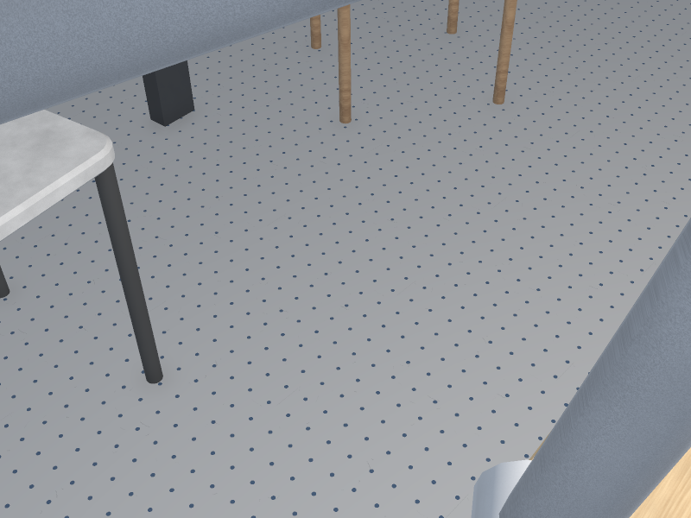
Of the two, pixel (215, 60) and pixel (505, 256), the farther is pixel (215, 60).
Of the two, pixel (517, 505) and pixel (519, 60), the farther is pixel (519, 60).
Of the two, pixel (485, 513) and pixel (639, 202), the farther is pixel (639, 202).
The picture puts pixel (611, 274) at a depth of 5.2 feet.
Between pixel (639, 202) and pixel (505, 256), the distance is 1.1 feet.
